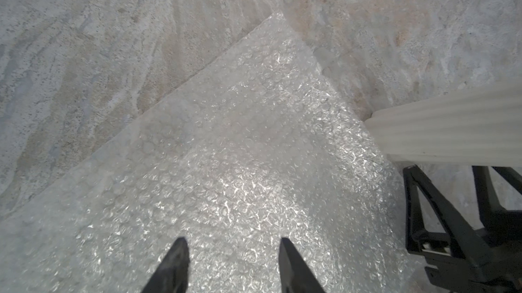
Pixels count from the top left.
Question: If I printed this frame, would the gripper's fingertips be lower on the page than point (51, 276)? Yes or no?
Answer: No

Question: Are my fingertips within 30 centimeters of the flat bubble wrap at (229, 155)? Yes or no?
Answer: Yes

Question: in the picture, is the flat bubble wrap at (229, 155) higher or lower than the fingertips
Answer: Higher

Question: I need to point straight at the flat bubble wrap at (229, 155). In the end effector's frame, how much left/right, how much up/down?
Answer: Left 0.4 centimeters, down 4.6 centimeters

